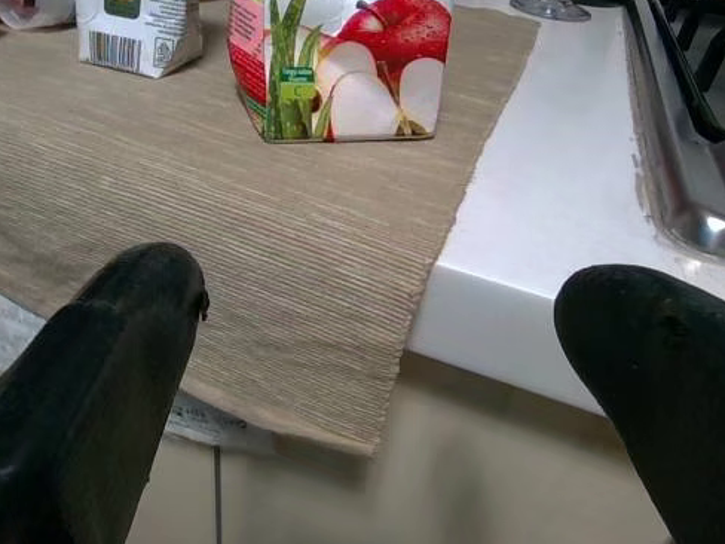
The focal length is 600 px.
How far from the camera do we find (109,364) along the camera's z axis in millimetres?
65

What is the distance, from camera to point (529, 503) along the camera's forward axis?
224 mm

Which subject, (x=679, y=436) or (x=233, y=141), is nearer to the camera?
(x=679, y=436)

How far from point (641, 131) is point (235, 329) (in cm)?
20.0

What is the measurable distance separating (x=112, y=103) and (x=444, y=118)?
130 mm

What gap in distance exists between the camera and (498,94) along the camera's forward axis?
0.28 metres

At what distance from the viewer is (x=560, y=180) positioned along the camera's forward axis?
0.22 m

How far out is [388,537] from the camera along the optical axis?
0.877 ft

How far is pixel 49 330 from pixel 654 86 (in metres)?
0.31

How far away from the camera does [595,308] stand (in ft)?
0.30

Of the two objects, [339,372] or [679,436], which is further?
[339,372]

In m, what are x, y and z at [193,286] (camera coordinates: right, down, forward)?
(-0.027, 0.002, 0.096)

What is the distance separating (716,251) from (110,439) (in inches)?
7.28

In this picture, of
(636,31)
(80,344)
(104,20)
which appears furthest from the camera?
(636,31)

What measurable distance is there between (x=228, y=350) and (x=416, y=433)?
79 mm

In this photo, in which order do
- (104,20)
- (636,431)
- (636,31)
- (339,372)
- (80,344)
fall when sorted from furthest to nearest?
(636,31)
(104,20)
(339,372)
(636,431)
(80,344)

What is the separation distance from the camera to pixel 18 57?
9.57 inches

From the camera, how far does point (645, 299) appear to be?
0.08 meters

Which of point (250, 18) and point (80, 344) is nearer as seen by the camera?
point (80, 344)

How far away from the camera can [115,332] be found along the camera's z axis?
6.8 centimetres

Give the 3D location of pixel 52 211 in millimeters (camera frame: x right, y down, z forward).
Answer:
(-102, -20, 193)

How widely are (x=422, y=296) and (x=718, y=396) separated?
0.344 feet

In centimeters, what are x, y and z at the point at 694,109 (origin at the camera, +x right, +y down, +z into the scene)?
(14.4, -7.1, 26.1)
